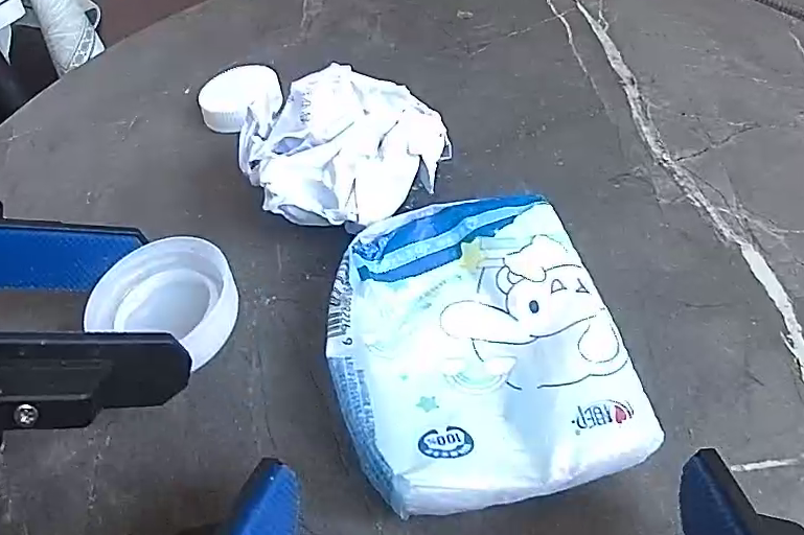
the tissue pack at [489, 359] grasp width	6.2 centimetres.
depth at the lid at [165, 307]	14.9 centimetres.
